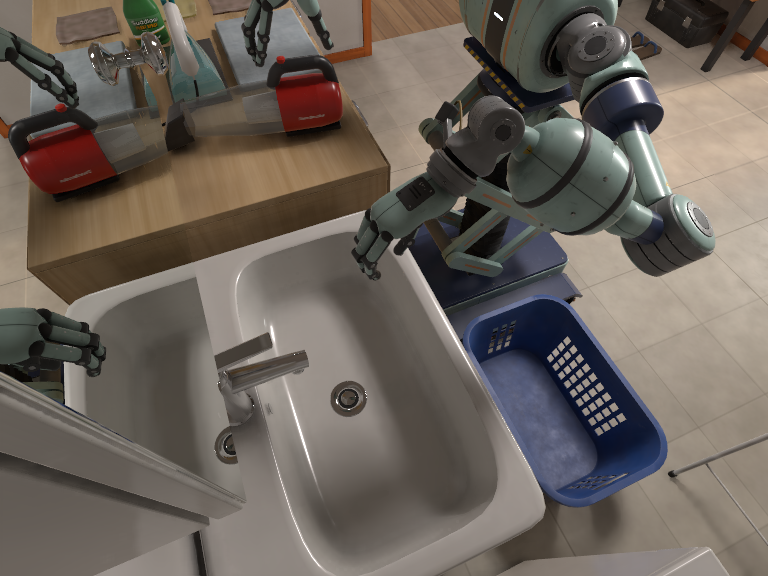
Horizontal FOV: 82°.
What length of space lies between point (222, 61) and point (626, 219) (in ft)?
3.339

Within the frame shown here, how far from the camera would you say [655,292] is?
176.0 centimetres

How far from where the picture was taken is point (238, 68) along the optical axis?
105.6cm

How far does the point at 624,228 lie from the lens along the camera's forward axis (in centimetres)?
55.9

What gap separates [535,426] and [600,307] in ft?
1.872

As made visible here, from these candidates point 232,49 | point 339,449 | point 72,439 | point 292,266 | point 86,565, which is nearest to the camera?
point 72,439

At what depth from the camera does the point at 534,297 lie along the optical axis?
1.429 meters

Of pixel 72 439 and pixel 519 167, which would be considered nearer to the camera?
pixel 72 439

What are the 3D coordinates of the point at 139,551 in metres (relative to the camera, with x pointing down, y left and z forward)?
(0.141, 0.131, 0.238)

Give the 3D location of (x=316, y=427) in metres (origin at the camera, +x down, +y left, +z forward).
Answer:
(0.244, 0.118, 0.776)

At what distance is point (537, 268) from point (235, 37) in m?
1.173

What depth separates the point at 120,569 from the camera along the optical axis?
1.282ft

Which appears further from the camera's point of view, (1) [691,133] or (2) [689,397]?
(1) [691,133]

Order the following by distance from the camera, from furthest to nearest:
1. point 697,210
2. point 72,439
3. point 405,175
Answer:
1. point 405,175
2. point 697,210
3. point 72,439

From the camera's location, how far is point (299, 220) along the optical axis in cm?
93.5

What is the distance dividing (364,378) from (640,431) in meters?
0.908

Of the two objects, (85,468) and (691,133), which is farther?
(691,133)

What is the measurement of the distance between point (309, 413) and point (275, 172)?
0.477 metres

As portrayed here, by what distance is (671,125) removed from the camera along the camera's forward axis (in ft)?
7.605

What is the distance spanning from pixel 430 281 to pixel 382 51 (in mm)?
1818

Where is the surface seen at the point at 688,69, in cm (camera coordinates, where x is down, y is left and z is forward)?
(-128.0, -178.3, 259.4)

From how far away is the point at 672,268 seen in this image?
2.006ft

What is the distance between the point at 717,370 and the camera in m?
1.584
